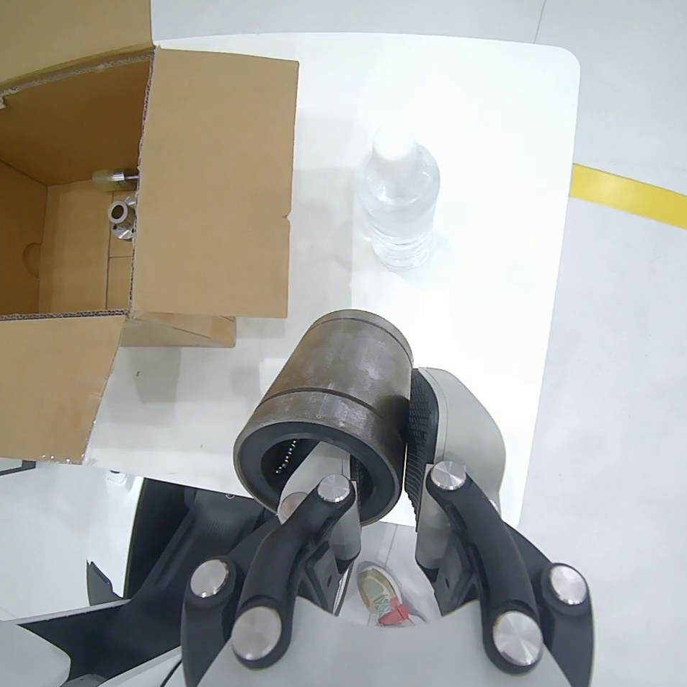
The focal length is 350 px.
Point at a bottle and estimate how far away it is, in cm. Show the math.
Pixel: (400, 200)
Endpoints: (357, 195), (435, 205)
Span in the image = √((435 − 357)² + (205 − 195)²) = 79 px
True span ≈ 6.6 cm
Depth = focal length × true span ÷ span in the image = 350 × 6.6 ÷ 79 = 29.2 cm
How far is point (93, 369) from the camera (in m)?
0.26
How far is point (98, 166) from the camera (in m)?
0.43
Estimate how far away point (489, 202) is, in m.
0.41
